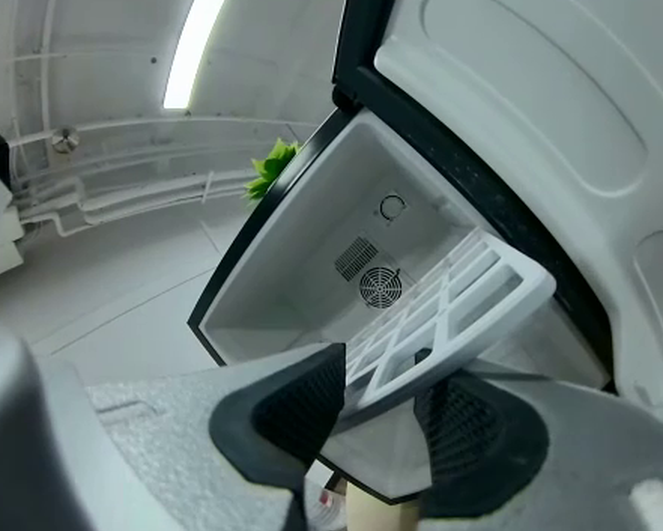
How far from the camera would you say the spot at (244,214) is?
roughly 2976 mm
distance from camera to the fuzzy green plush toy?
not in view
